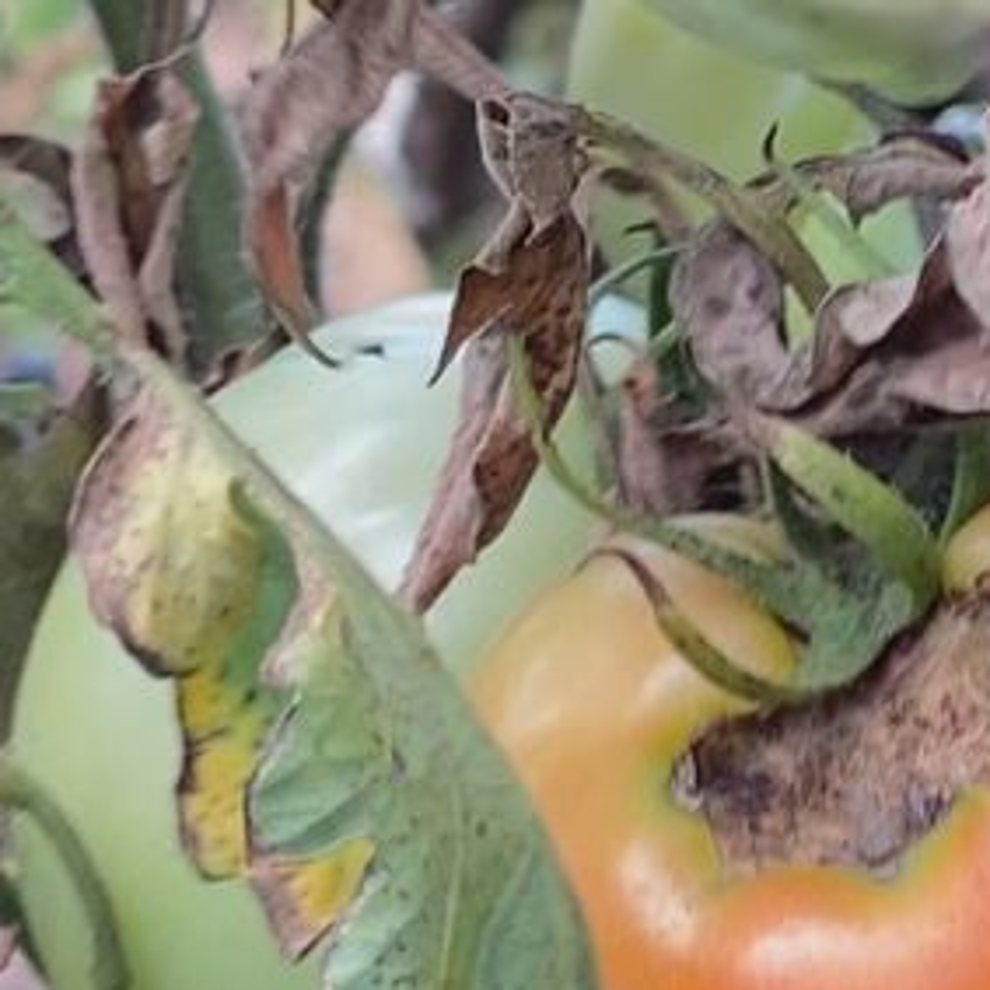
Using depth, how far is pixel (134, 173) from the brown scar on fruit at (925, 736), in millimeters?
=> roughly 93 mm
Using depth, how far is the tomato at (138, 760) from the dried brown leaf at (491, 414), in millimeters?
=> roughly 57 mm
Using depth, how far is the curled dry leaf at (960, 292) from pixel (526, 561), in millimeters?
=> roughly 57 mm
Using depth, how far is pixel (624, 771) from pixel (963, 400), in millimeters?
=> roughly 35 mm
